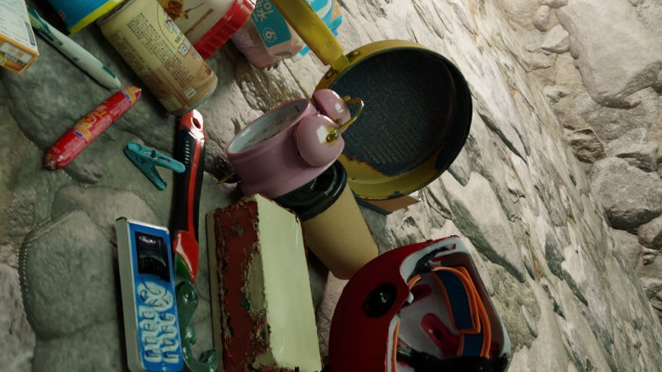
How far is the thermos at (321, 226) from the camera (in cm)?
86.2
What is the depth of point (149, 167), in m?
0.684
